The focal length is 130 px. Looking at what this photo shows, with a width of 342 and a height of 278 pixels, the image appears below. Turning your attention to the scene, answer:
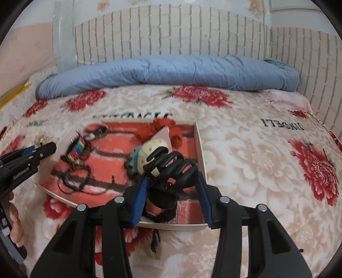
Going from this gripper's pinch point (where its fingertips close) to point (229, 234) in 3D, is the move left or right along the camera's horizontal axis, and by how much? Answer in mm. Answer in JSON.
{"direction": "right", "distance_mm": 26}

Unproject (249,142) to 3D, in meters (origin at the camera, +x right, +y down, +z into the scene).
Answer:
(0.198, 0.005, 0.294)

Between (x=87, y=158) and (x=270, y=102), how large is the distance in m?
0.809

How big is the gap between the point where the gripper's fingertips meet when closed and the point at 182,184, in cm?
3.8

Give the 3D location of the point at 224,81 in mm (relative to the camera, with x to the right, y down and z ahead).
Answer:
(279, -310, 609)

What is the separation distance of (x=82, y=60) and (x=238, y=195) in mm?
1460

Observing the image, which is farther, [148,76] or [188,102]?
[148,76]

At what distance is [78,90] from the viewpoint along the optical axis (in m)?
0.633

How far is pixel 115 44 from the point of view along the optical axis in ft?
2.692

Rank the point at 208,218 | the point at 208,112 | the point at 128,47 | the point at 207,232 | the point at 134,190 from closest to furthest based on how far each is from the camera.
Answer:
1. the point at 208,218
2. the point at 134,190
3. the point at 207,232
4. the point at 208,112
5. the point at 128,47

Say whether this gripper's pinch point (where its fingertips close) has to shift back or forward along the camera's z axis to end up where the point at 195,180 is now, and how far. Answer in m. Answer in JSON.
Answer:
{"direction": "back", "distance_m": 0.027}

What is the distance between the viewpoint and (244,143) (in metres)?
0.291

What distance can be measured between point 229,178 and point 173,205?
0.142 meters

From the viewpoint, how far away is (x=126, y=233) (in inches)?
5.83

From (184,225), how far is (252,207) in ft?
0.409

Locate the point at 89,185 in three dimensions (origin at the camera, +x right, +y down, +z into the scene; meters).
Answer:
(-0.148, 0.083, 0.197)

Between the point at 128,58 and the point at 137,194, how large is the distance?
1.083 meters

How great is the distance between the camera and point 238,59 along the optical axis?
0.619 m

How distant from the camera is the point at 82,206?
0.062 metres

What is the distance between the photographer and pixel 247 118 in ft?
1.294

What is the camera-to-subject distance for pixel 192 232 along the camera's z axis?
152 millimetres

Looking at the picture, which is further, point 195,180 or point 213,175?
point 213,175

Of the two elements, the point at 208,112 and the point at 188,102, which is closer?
the point at 208,112

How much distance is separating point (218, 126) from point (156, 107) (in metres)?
0.212

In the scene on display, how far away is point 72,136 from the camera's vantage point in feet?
0.940

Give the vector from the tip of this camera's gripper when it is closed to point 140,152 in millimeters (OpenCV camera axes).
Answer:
(-51, -18, 76)

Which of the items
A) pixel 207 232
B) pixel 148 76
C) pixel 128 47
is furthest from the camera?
pixel 128 47
